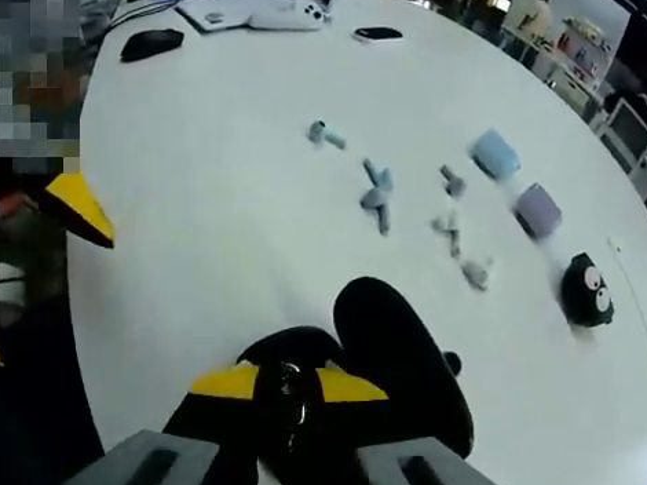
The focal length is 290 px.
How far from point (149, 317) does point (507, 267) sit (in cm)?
25.9

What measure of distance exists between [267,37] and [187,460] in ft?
1.595

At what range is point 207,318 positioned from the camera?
14.8 centimetres

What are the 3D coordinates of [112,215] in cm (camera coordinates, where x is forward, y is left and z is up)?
(16.8, 15.1, 1.8)

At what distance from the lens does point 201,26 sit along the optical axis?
355mm

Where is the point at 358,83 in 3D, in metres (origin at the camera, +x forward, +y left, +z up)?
(0.310, -0.046, 0.189)

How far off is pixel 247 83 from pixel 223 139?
104mm

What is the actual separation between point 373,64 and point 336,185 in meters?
0.259

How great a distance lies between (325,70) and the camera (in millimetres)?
316

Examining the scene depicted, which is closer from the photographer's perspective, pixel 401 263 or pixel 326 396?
pixel 326 396

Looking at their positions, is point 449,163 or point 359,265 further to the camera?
point 449,163

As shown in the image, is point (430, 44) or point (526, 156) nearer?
point (526, 156)

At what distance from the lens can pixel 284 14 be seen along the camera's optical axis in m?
0.363

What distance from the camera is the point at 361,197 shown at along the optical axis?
21.3 cm

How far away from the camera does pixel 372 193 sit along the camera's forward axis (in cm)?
20.5

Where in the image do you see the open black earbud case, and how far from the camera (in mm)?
(393, 365), 107 mm

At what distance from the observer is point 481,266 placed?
0.630ft

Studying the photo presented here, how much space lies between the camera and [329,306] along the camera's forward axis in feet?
0.543
